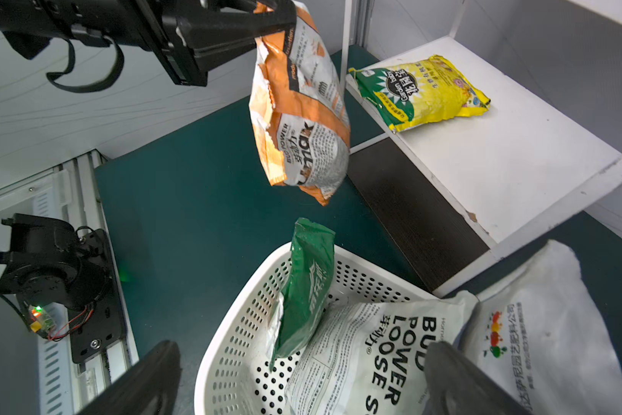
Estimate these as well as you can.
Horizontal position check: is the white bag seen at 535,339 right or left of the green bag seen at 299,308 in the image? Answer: right
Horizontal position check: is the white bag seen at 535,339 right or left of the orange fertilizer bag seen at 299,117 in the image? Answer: right
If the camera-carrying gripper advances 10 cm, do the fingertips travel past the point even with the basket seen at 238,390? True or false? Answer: false
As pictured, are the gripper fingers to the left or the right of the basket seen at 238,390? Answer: right
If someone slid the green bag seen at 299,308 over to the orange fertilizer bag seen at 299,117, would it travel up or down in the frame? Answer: up
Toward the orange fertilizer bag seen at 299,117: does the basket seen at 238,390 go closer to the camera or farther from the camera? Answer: closer
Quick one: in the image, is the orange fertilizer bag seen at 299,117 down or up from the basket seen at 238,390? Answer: up
